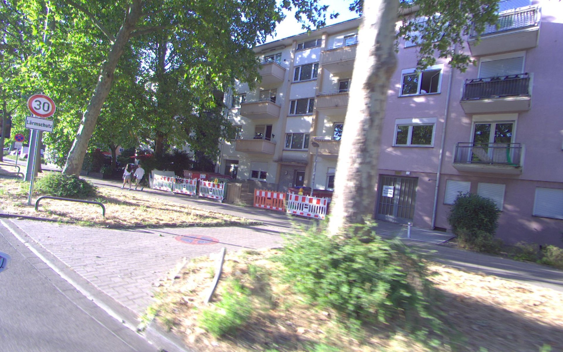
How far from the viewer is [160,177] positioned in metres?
20.2

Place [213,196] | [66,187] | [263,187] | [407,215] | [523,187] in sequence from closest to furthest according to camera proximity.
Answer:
1. [66,187]
2. [523,187]
3. [407,215]
4. [213,196]
5. [263,187]

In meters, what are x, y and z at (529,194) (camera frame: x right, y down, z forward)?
(10.76, 0.42, 12.64)

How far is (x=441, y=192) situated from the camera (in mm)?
14833

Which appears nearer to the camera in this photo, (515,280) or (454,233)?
(515,280)

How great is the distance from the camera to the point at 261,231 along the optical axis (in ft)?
29.7

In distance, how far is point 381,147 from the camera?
3697 millimetres

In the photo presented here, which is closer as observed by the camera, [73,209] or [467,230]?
[73,209]

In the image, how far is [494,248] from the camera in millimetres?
9949

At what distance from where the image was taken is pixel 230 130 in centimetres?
2099

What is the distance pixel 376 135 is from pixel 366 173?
1.58 feet

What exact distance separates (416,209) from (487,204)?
401 cm

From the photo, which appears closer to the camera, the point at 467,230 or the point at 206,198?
the point at 467,230

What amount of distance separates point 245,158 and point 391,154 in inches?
482

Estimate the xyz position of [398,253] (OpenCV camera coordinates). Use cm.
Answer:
(329, 190, 825)

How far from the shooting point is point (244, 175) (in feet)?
79.4

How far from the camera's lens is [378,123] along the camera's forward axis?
3597mm

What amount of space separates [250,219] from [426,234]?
328 inches

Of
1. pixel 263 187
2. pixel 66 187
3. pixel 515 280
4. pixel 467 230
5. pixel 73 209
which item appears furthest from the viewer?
pixel 263 187

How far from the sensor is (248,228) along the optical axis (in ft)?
30.8

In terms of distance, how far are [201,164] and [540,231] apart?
82.6 ft

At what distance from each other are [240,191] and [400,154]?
30.5 ft

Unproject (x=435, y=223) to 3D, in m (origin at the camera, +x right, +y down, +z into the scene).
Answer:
(7.81, 1.96, 14.85)
